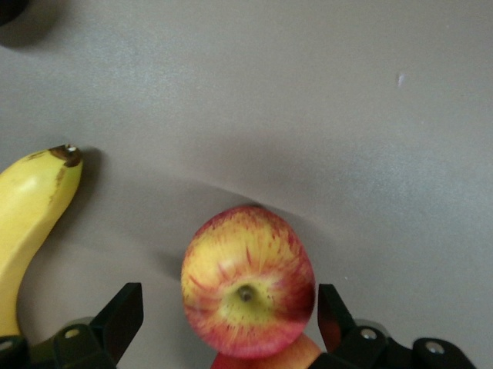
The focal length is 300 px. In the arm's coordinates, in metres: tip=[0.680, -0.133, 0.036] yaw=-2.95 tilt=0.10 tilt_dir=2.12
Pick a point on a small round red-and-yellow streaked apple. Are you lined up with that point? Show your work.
Small round red-and-yellow streaked apple: pixel (248, 290)
Where the gripper would land: (230, 300)
Error right in the picture ≈ 0.010 m
Error up in the picture ≈ 0.017 m
Picture right, in the arm's axes = (cos(yaw), sin(yaw)) = (cos(-2.95), sin(-2.95)) = (-0.982, -0.190)
Picture up, in the arm's axes = (-sin(yaw), cos(yaw)) = (0.190, -0.982)
Move = error right × picture right + error up × picture up = 0.010 × (-0.982, -0.190) + 0.017 × (0.190, -0.982) = (-0.007, -0.019) m
Target = tip + move = (0.680, -0.133) + (-0.007, -0.019) = (0.673, -0.152) m
Distance to move = √((-0.007)² + (-0.019)²) = 0.02025 m
Lined up (within 0.02 m)? 0.02025 ≥ 0.02, so no
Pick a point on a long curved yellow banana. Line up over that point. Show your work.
Long curved yellow banana: pixel (27, 223)
Where the gripper would land: (230, 300)
Error right in the picture ≈ -0.107 m
Error up in the picture ≈ 0.045 m
Picture right, in the arm's axes = (cos(yaw), sin(yaw)) = (cos(-2.95), sin(-2.95)) = (-0.982, -0.190)
Picture up, in the arm's axes = (-sin(yaw), cos(yaw)) = (0.190, -0.982)
Move = error right × picture right + error up × picture up = -0.107 × (-0.982, -0.190) + 0.045 × (0.190, -0.982) = (0.114, -0.024) m
Target = tip + move = (0.680, -0.133) + (0.114, -0.024) = (0.794, -0.157) m
Distance to move = √(0.114² + (-0.024)²) = 0.116 m
Lined up before the move (within 0.02 m)? 0.116 ≥ 0.02, so no
